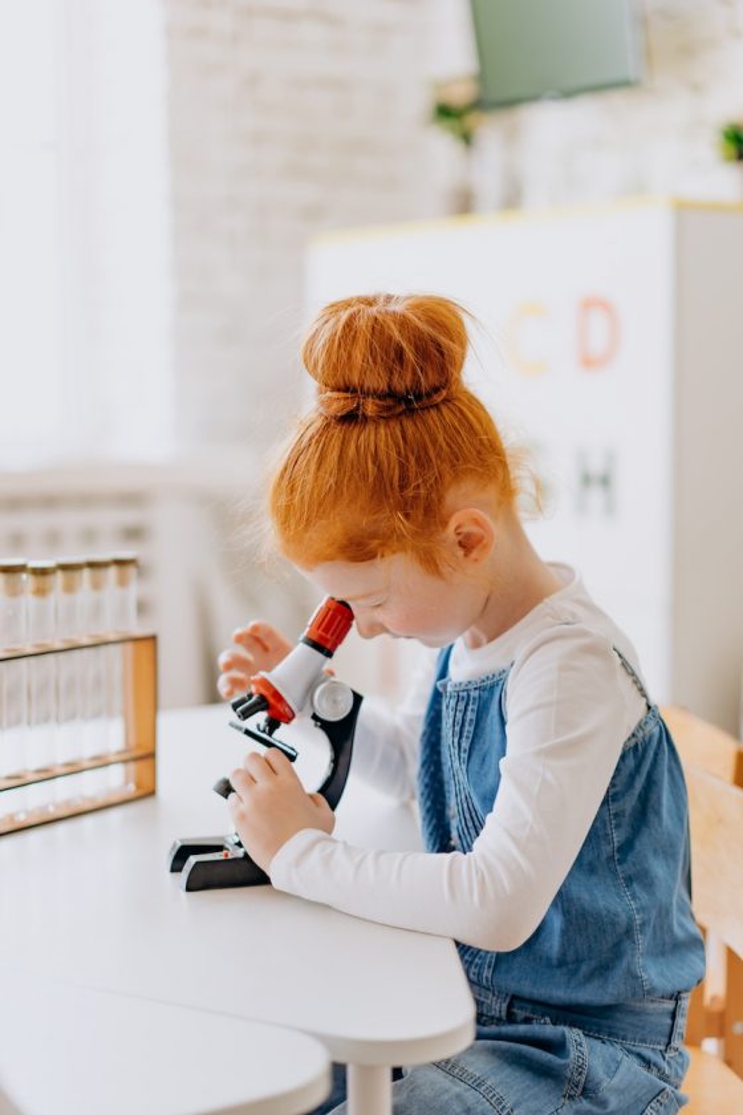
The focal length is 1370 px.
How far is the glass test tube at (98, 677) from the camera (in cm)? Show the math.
Endpoints: (99, 558), (93, 770)
Actual size ~ 21.4 cm
Apparent size = sqrt((99 - 93)**2 + (770 - 558)**2) = 212 px
Distance from the camera = focal length * actual size / apparent size = 1370 * 21.4 / 212 = 138.3 cm
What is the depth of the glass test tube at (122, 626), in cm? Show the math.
Endpoints: (124, 554), (124, 720)
Actual size ~ 17.0 cm
Apparent size = 720 - 554 = 166 px
Distance from the camera = focal length * actual size / apparent size = 1370 * 17.0 / 166 = 140.3 cm
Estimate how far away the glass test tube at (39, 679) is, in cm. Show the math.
Endpoints: (41, 561), (41, 769)
Actual size ~ 20.0 cm
Apparent size = 769 - 561 = 208 px
Distance from the camera = focal length * actual size / apparent size = 1370 * 20.0 / 208 = 131.7 cm
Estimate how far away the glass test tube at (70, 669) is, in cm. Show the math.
Endpoints: (71, 561), (70, 751)
Actual size ~ 18.8 cm
Apparent size = sqrt((71 - 70)**2 + (751 - 561)**2) = 190 px
Distance from the camera = focal length * actual size / apparent size = 1370 * 18.8 / 190 = 135.6 cm
